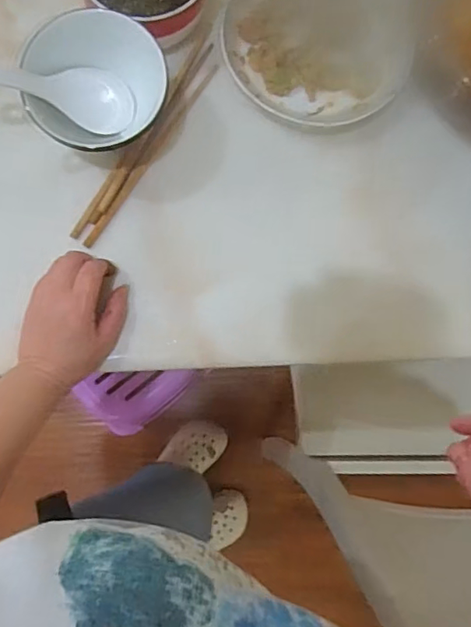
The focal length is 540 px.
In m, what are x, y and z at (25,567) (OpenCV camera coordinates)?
(-0.090, 0.108, 0.232)

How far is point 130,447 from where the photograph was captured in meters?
1.295

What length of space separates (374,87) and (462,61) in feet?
0.289

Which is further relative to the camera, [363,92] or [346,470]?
[346,470]

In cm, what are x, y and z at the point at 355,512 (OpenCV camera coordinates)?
(14.8, 24.6, 70.6)

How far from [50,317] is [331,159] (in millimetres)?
326

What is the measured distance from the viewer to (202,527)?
790 millimetres

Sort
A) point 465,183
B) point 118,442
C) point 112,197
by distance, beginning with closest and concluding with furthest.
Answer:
point 112,197
point 465,183
point 118,442

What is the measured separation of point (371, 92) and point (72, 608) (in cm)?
53.7

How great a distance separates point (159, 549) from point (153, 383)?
2.577 ft

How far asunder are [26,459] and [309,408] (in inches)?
25.98

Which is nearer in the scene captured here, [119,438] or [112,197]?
[112,197]

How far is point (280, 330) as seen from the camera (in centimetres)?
54.4

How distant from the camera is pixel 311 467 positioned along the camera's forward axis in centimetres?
85.1

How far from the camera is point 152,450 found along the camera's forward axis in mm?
1318

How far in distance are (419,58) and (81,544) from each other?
21.75 inches

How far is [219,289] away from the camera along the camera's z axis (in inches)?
21.51

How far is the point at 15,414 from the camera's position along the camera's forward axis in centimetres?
41.4

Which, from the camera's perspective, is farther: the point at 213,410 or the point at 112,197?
the point at 213,410

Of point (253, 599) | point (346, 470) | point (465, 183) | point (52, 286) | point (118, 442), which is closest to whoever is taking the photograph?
point (253, 599)

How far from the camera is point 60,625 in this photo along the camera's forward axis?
212 mm

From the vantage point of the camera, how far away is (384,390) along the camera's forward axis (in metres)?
0.846

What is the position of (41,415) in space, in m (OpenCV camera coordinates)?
(-0.162, 0.084, 0.444)
